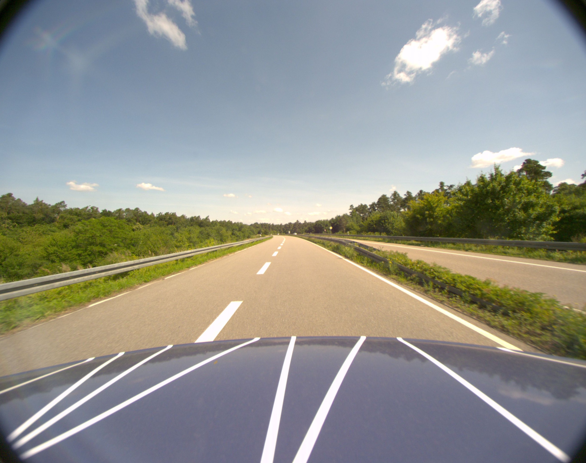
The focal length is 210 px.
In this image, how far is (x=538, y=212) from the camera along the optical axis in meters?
12.9

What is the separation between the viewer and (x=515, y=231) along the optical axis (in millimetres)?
13641

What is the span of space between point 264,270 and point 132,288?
4562 mm

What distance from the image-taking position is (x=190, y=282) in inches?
293

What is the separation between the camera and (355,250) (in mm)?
11489

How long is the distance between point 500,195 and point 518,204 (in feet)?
4.51

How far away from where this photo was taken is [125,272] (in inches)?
259

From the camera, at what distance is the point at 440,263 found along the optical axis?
30.3 ft

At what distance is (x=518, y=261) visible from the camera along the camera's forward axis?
8886 millimetres

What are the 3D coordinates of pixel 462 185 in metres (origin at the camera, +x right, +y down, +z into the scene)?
(13.20, -3.75, 16.13)

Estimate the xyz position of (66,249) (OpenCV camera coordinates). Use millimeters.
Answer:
(-36233, 2499, 32682)

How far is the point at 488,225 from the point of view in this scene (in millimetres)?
15000

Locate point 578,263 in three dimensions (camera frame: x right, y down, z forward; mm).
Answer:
(10379, 1100, 7503)

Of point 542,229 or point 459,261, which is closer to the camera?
point 459,261

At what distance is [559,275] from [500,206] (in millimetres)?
9743

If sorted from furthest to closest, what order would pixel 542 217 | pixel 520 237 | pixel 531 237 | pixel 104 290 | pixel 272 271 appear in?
1. pixel 520 237
2. pixel 531 237
3. pixel 542 217
4. pixel 272 271
5. pixel 104 290

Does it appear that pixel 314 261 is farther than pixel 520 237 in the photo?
No

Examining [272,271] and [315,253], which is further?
[315,253]

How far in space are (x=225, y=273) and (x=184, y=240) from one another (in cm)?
6022

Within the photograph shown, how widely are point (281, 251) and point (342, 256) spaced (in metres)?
6.86

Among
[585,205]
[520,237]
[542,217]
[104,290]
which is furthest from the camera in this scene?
[585,205]

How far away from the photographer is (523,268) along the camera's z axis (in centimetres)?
752

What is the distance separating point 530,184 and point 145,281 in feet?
78.5
